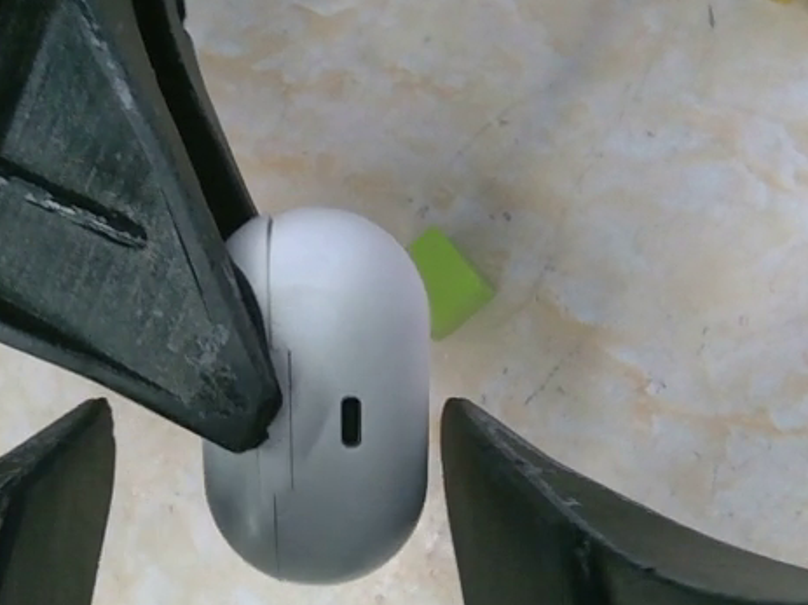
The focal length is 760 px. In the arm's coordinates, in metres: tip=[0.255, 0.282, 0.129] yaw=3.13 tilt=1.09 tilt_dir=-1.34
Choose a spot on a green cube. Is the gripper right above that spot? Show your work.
Green cube: pixel (459, 290)
Spot straight below the gripper: (278, 415)
Gap right in the picture ~ 0.019 m
Gap up in the picture ~ 0.040 m
Picture right, in the arm's axes = (cos(yaw), sin(yaw)) = (cos(3.13), sin(3.13)) = (-1.000, 0.012)
Picture up, in the arm's axes = (-sin(yaw), cos(yaw)) = (-0.012, -1.000)
Move = gap right * picture right + gap up * picture up = 0.019 * (-1.000, 0.012) + 0.040 * (-0.012, -1.000) = (-0.019, -0.040) m
New position = tip + move = (0.255, 0.282) + (-0.019, -0.040) = (0.236, 0.242) m
Distance to move = sqrt((-0.019)**2 + (-0.040)**2) = 0.044 m
Lined up (within 0.02 m)? 0.044 >= 0.02, so no
